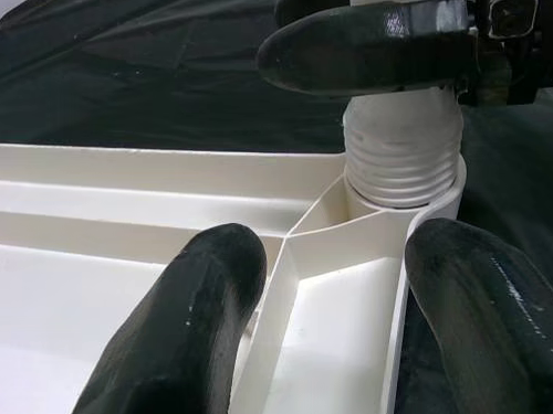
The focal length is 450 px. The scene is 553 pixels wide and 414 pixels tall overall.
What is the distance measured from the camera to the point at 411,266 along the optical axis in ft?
0.314

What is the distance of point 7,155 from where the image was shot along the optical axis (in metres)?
0.298

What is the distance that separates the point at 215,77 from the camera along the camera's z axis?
0.383 m

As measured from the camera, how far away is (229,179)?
10.05 inches

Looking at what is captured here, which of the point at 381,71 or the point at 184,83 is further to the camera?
the point at 184,83

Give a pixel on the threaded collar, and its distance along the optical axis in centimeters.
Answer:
(400,163), 17.4 centimeters

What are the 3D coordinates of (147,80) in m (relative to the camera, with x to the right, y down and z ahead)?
(-0.115, -0.114, 0.407)

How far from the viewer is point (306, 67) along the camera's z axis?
12.3 centimetres

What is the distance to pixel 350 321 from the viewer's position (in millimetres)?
191

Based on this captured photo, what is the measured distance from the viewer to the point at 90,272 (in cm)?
25.2

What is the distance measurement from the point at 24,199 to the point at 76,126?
104mm

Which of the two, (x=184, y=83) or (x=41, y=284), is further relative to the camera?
(x=184, y=83)

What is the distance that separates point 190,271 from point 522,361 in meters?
0.051

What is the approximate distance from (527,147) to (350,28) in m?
0.191

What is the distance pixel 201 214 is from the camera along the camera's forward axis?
25.9 centimetres

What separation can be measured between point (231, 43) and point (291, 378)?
32.4cm

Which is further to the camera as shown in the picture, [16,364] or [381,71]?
[16,364]

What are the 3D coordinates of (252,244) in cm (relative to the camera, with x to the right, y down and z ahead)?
(-0.5, 0.8, 9.4)
